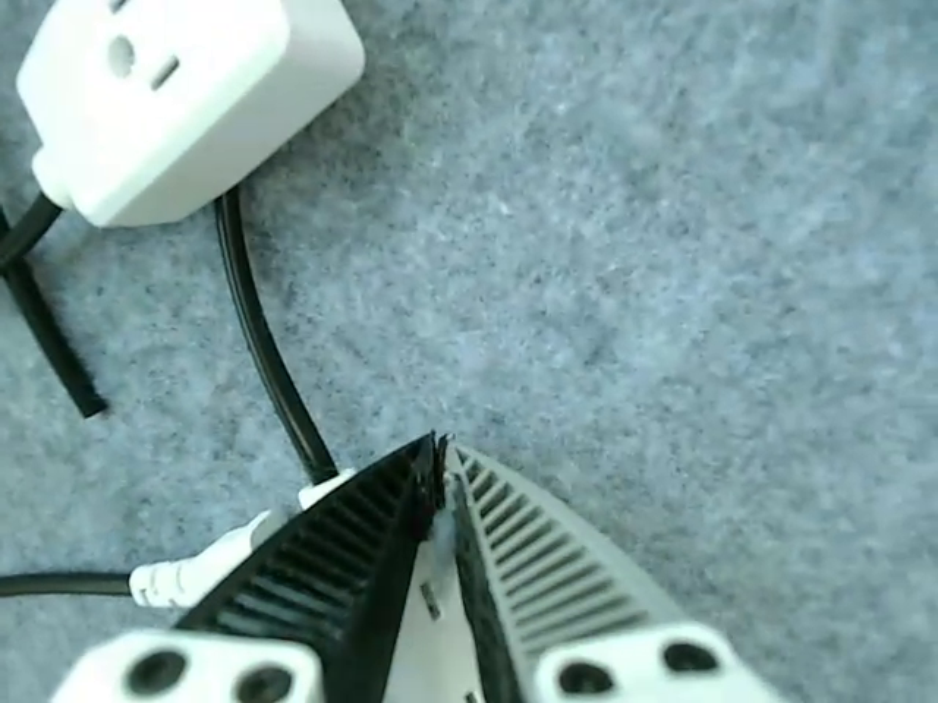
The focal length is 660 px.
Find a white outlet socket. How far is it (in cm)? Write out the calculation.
Pixel: (176, 87)
Edges: (28, 113), (318, 113)
Apparent size = 318 − 28 = 290 px
Real size ≈ 4.3 cm
Distance = focal length × real size / apparent size = 660 × 4.3 / 290 = 9.8 cm
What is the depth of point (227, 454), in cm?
13.8
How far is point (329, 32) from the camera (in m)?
0.091
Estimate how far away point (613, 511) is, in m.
0.124
